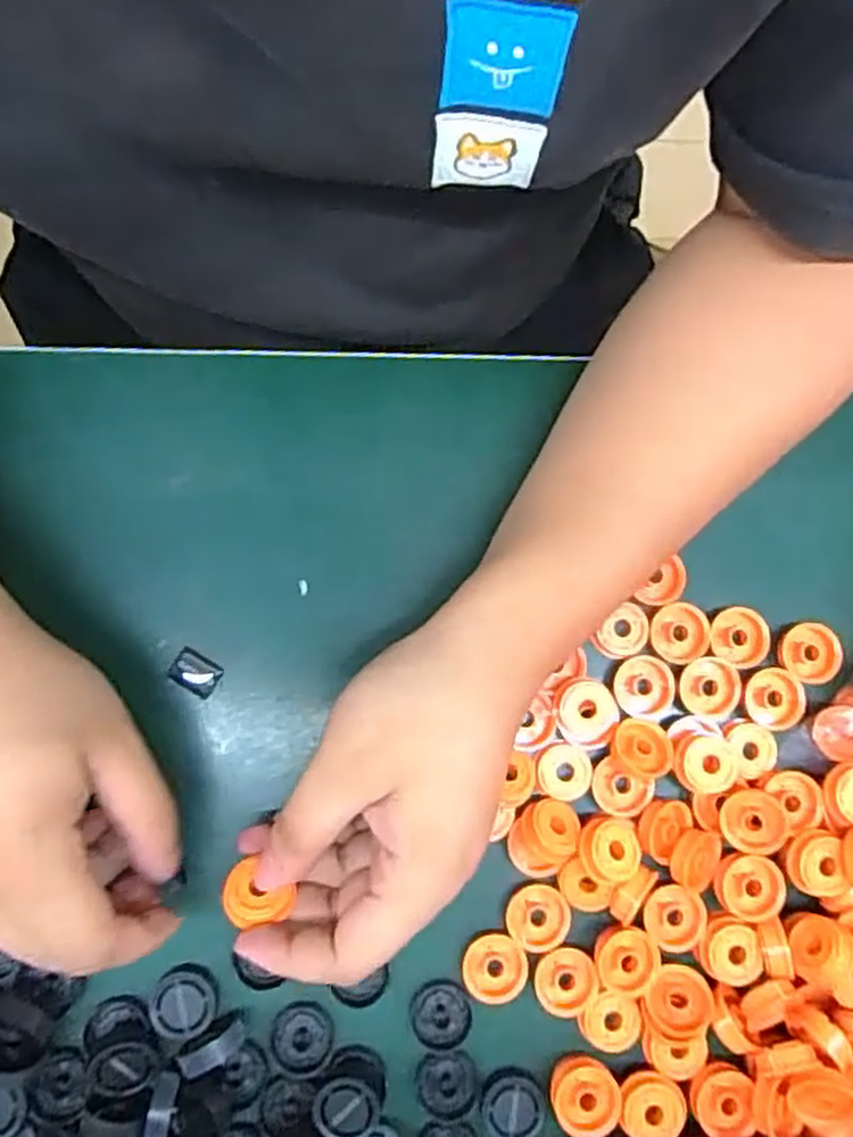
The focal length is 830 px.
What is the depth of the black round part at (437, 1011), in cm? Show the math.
Edge pixels: (440, 980), (440, 1050)
True size ≈ 2.8 cm
Size in pixels = 1050 - 980 = 70 px
Distance = focal length × true size / size in pixels = 830 × 2.8 / 70 = 33.2 cm
